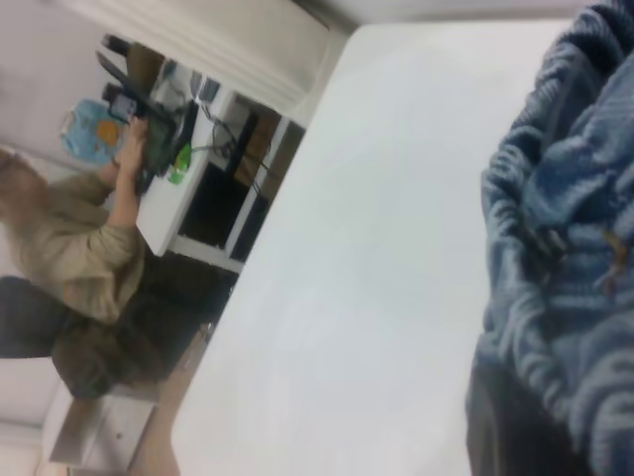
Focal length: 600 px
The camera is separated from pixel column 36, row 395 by 3.93 m.
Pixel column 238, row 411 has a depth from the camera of 0.73 m.
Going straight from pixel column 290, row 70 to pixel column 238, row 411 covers 0.48 m.
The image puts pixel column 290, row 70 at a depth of 0.88 m.
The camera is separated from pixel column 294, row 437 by 0.61 m.
